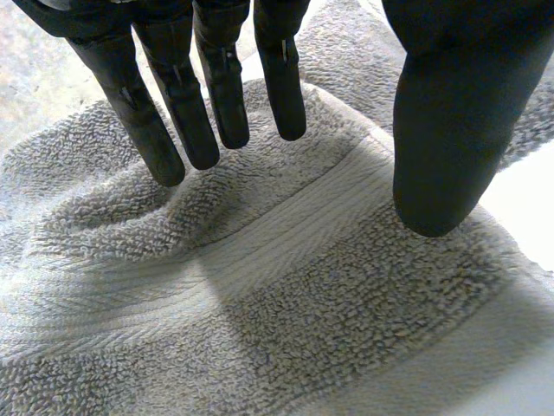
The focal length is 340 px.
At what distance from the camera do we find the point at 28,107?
56.7 centimetres

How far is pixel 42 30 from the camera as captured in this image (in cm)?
54.2

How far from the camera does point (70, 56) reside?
568mm

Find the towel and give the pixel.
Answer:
[260,286]

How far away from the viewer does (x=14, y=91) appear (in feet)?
1.81

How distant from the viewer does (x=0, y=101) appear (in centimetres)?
55.0

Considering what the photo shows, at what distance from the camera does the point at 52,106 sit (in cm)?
58.0

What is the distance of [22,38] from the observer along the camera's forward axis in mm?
534
